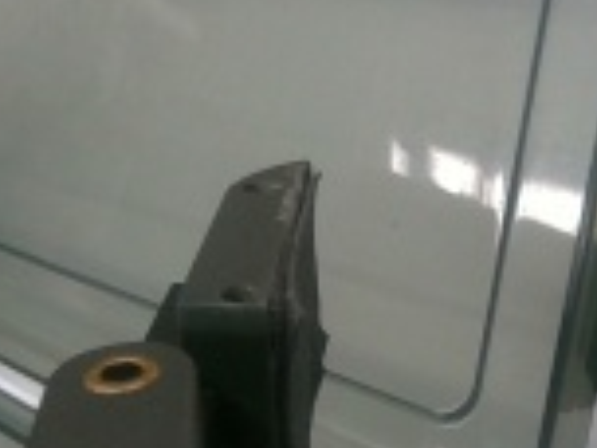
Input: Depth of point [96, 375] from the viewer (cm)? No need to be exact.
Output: 8 cm
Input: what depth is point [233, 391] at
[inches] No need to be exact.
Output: 3 in
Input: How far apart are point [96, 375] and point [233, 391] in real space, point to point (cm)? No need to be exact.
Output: 1 cm
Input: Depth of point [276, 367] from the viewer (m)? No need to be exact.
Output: 0.08 m
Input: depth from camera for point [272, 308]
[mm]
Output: 76 mm
